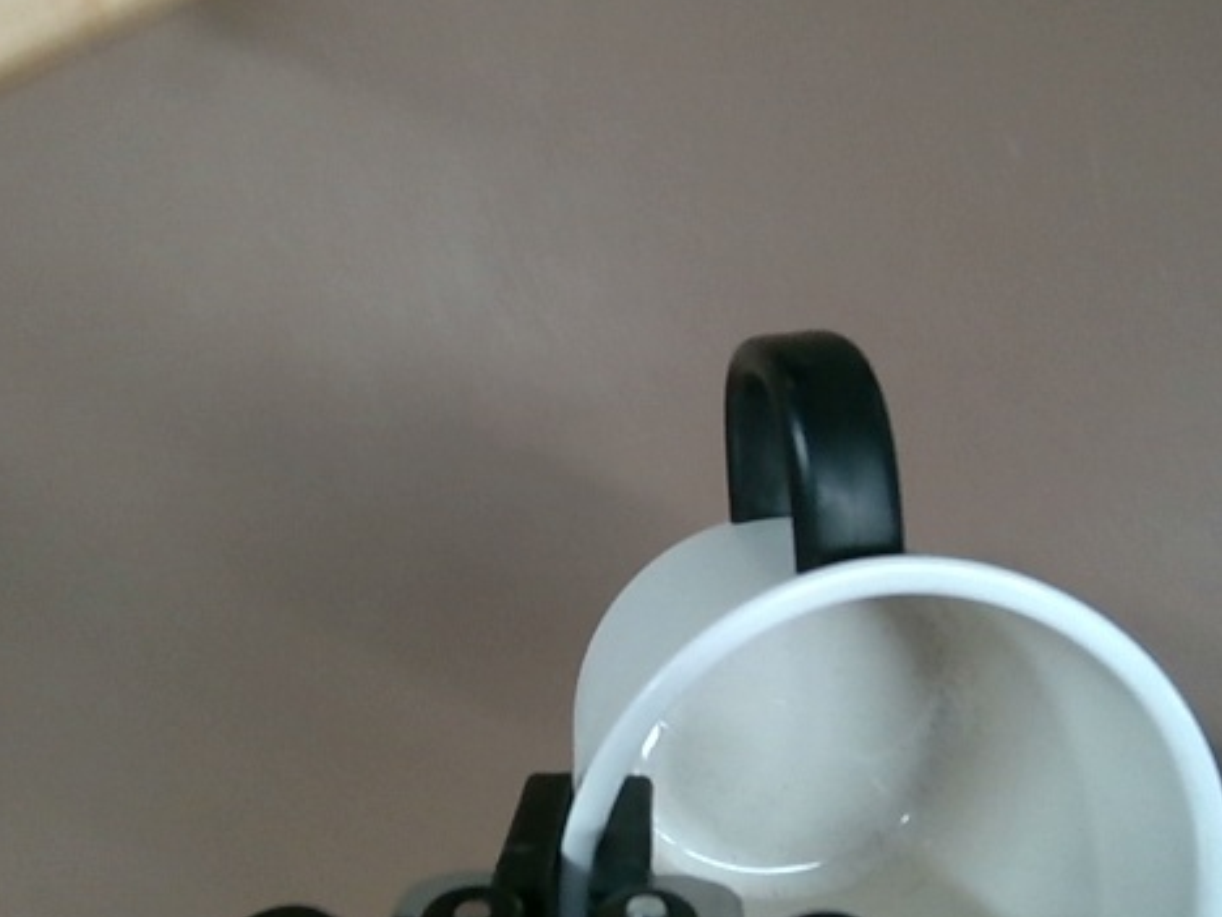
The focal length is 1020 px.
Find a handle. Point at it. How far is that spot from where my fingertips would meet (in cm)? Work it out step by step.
Where the fingertips would meet: pixel (584, 869), depth ≈ 16.4 cm
Handle: pixel (810, 448), depth ≈ 13.9 cm
Ahead = object depth - fingertip depth = 13.9 - 16.4 = -2.5 cm
Right of the fingertips ≈ 3.3 cm
Down from the fingertips ≈ -6.7 cm
Straight-line distance = √(ahead² + right² + down²) = √((-2.5)² + 3.3² + (-6.7)²) = 7.9 cm
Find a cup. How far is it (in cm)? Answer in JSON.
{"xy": [928, 748], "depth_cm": 20.7}
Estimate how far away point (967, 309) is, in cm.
40.3
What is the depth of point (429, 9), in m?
0.455
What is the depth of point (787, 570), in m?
0.149
